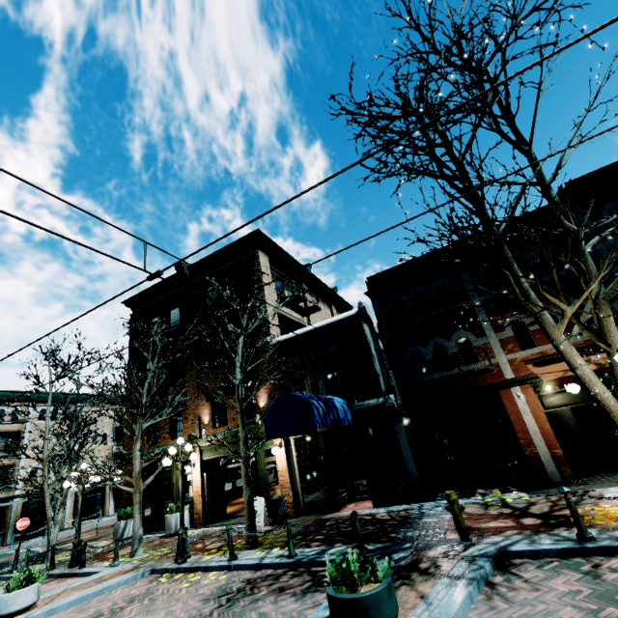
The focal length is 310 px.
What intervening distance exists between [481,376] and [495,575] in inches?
303

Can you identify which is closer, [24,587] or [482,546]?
[482,546]

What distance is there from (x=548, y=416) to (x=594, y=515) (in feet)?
15.8

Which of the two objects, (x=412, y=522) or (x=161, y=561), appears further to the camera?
(x=161, y=561)

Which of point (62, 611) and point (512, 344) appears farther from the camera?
point (512, 344)

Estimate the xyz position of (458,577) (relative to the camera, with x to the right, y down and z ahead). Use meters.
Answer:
(2.60, 4.68, 5.38)

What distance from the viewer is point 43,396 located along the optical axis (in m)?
29.8

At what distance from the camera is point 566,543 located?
228 inches

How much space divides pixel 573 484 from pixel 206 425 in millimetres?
14945

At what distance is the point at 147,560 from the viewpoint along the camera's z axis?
10.8m

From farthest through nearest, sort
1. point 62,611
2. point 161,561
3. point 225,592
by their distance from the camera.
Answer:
point 161,561 → point 62,611 → point 225,592

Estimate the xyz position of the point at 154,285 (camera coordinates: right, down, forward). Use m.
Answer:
(-10.12, -1.56, 20.31)

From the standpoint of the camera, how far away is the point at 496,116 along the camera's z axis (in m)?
10.2

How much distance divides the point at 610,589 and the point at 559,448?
7.24 metres

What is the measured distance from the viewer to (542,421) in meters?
10.9

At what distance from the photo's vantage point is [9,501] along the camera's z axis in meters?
25.3

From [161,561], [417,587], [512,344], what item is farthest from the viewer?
[512,344]

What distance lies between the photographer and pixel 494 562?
5812 mm

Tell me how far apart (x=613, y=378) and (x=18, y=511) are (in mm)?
39173

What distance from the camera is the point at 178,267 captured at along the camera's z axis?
19.3 metres

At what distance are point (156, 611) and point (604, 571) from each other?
345 inches

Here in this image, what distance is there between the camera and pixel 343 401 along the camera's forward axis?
12.5m

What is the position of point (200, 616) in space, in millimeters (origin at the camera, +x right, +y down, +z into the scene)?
(-2200, 6228, 6258)
